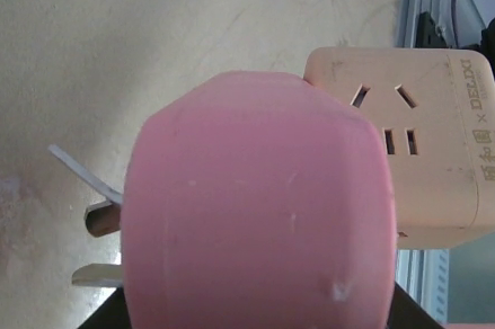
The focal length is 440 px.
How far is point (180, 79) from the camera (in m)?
0.26
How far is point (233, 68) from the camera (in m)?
0.29
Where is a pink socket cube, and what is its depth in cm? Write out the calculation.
Location: (258, 223)
Opposite edges: (122, 224), (394, 224)
Apparent size = 394 - 122 = 272 px
Real size ≈ 3.8 cm
Depth = focal length * real size / apparent size = 440 * 3.8 / 272 = 6.1 cm
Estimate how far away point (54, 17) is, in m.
0.21
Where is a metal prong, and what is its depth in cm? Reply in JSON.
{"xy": [104, 276], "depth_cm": 12.1}
